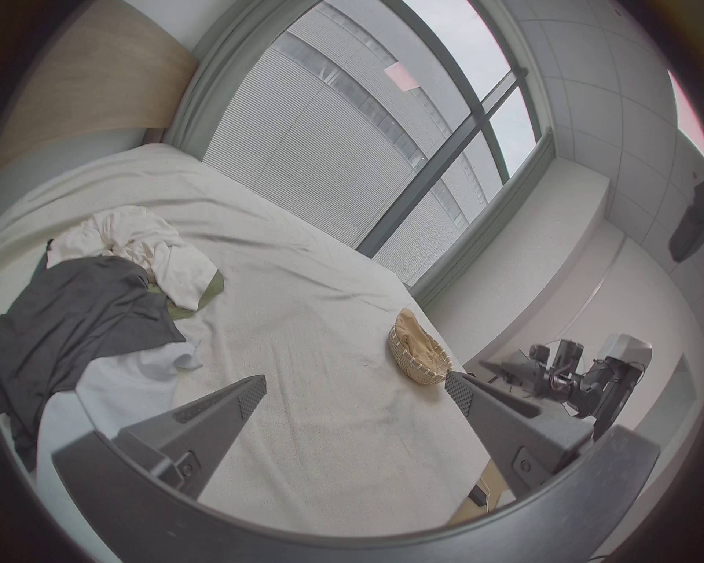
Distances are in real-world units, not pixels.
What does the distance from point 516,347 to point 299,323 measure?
8.409 ft

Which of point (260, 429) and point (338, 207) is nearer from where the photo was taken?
point (260, 429)

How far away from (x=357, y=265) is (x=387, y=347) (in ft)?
2.02

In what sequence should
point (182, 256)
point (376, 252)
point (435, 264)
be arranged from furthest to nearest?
point (435, 264) → point (376, 252) → point (182, 256)

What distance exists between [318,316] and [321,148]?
109.9cm

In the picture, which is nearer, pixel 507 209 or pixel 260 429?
pixel 260 429

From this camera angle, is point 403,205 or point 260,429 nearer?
point 260,429

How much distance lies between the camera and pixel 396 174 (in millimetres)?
1341

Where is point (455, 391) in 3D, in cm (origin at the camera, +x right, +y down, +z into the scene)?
(5.1, 5.3, 7.7)

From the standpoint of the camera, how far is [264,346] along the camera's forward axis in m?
0.34

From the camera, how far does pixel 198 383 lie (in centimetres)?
20.7

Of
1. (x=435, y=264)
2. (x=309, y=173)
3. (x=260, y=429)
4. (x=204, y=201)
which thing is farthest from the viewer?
(x=435, y=264)

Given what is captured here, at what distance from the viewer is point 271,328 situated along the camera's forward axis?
38.0 cm

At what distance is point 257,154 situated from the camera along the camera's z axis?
93.4 centimetres

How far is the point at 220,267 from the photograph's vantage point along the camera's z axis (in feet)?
1.30

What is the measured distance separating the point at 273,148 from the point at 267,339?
3.751 ft

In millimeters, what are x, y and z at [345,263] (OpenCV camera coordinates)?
(-33, -99, 1012)

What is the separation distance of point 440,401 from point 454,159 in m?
1.63

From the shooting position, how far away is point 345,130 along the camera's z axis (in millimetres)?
1027

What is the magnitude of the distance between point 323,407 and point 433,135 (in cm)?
180.5

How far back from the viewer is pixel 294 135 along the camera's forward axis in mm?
948

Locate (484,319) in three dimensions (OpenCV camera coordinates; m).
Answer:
(1.345, 0.374, 1.661)

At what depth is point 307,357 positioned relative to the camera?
0.39 metres
